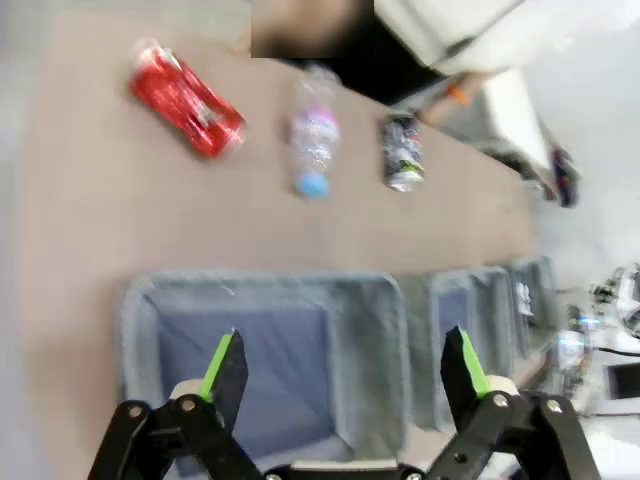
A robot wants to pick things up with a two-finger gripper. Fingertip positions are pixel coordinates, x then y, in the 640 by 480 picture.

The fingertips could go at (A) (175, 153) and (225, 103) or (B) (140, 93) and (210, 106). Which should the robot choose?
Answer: A

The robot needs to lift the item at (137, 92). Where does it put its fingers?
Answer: [[157, 136], [207, 82]]

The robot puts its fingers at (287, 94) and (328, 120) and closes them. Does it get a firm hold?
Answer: Yes

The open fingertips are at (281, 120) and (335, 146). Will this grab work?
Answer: Yes

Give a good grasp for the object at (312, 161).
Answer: [[279, 126], [336, 148]]

